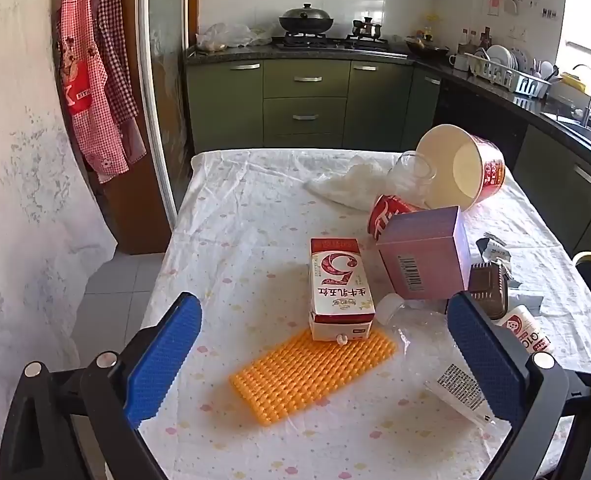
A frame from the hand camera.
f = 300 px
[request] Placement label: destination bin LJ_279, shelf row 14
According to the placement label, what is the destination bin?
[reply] LJ_279
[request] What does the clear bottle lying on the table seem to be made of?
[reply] Transparent plastic
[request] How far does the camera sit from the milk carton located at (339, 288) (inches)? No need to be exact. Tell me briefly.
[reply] 11 inches from the camera.
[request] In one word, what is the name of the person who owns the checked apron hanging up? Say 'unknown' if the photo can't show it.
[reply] Unknown
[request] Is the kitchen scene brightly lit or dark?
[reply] Brightly lit
